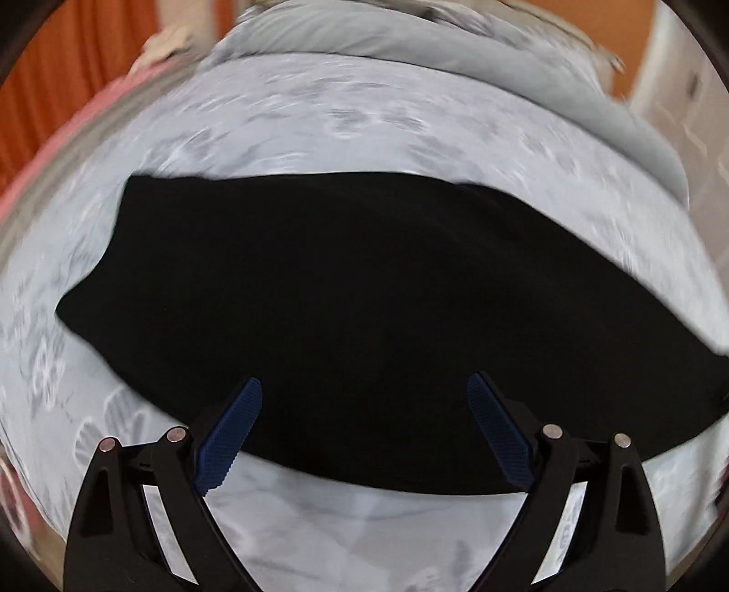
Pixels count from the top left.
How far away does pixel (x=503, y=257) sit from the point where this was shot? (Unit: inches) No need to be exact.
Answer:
I'd estimate 8 inches.
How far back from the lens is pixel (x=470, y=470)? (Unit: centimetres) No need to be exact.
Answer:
About 13 centimetres from the camera.
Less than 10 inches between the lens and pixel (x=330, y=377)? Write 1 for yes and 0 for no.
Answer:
1
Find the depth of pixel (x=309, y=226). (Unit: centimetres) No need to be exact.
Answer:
I'd estimate 19 centimetres.
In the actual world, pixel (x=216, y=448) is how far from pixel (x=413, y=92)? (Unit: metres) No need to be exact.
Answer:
About 0.56 metres apart.
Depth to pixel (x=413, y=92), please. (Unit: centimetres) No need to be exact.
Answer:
It's roughly 41 centimetres from the lens.
